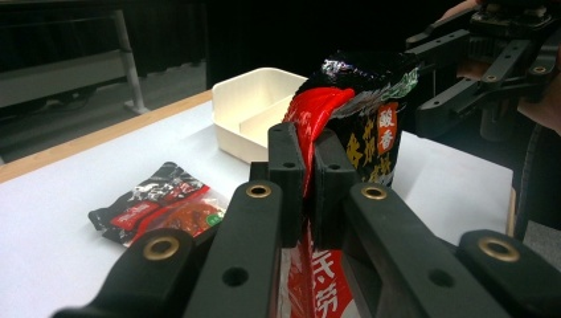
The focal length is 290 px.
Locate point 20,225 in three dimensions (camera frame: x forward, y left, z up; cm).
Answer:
(29.5, 26.9, -6.9)

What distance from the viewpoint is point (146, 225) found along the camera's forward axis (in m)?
0.28

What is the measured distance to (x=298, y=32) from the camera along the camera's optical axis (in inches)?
48.28

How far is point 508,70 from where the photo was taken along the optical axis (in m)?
0.17

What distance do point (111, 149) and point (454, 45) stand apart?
1.413 feet

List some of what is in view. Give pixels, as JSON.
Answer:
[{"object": "bag", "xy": [360, 125]}]

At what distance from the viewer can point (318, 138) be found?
0.327 ft

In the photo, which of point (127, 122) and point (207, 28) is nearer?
point (127, 122)

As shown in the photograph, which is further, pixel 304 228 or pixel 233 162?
pixel 233 162

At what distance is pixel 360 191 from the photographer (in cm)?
7.6

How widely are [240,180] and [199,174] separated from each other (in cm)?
5.7

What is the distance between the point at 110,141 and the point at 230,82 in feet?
0.67

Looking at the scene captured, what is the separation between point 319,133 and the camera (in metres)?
0.10

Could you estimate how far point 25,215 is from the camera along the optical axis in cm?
30.7

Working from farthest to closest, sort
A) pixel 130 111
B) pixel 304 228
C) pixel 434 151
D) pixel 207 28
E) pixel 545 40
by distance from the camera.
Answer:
pixel 130 111, pixel 207 28, pixel 434 151, pixel 545 40, pixel 304 228

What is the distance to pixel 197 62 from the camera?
256.1 centimetres

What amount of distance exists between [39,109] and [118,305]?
2299 millimetres

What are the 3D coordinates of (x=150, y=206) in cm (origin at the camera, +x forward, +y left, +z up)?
(30.9, 14.1, -5.0)
